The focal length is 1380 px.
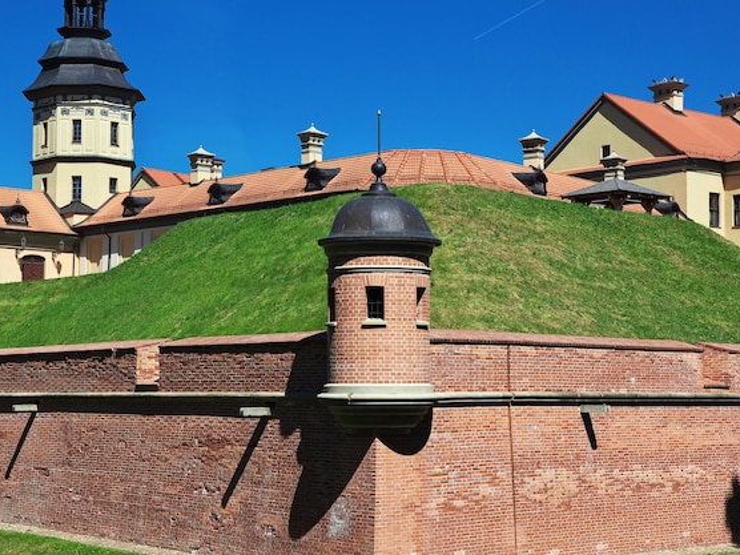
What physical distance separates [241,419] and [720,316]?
41.4ft

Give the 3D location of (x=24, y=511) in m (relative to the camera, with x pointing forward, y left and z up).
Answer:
(26.01, 6.51, -4.41)

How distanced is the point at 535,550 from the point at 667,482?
10.8ft

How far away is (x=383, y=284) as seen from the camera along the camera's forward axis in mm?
19452

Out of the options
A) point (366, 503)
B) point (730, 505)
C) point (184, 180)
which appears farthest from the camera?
point (184, 180)

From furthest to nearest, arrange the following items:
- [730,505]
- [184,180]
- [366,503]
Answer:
[184,180], [730,505], [366,503]

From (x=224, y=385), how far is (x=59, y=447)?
486 cm

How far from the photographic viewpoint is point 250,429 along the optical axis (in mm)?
21730

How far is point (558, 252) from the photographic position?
30.1 meters

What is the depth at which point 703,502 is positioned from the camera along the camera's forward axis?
2351cm

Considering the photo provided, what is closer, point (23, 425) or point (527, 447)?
point (527, 447)

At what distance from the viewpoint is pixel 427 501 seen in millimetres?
19855

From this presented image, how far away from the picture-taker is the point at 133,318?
30859mm

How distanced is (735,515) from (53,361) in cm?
1270

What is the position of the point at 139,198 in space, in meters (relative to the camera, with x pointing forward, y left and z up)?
(52.65, 8.81, 3.00)

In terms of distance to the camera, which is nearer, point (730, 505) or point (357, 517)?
point (357, 517)

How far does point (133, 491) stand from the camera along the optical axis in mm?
23758

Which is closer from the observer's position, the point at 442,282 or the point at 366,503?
the point at 366,503

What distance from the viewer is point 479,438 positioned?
67.5 feet

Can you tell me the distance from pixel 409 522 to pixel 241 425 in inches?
142

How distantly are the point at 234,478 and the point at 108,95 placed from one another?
1655 inches

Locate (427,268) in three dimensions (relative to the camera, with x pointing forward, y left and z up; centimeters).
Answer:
(1996, -84, 13)

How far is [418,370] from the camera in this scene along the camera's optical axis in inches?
770
